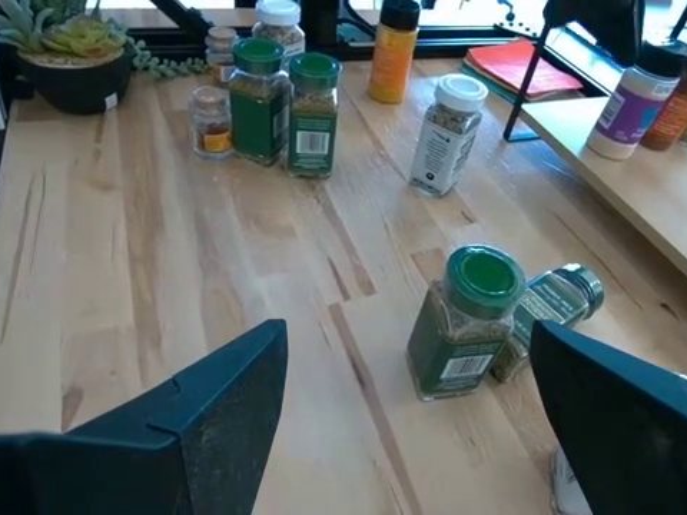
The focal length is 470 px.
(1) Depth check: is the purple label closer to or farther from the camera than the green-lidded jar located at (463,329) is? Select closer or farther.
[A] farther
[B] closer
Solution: A
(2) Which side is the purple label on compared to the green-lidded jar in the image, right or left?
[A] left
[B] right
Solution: B
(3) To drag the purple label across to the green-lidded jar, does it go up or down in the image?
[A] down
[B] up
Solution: A
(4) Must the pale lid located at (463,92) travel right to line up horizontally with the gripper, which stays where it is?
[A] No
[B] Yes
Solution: A
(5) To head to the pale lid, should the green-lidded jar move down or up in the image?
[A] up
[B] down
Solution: A
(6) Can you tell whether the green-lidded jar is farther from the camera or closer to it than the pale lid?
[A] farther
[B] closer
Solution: B
